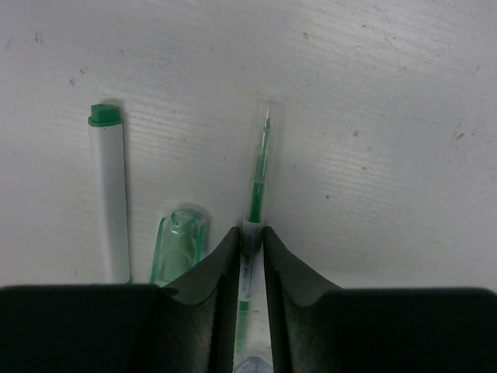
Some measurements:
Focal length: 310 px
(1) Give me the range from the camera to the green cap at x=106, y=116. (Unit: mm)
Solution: The green cap at x=106, y=116 sits about 121 mm away.
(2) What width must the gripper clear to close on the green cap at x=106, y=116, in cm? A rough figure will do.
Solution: 1 cm wide.
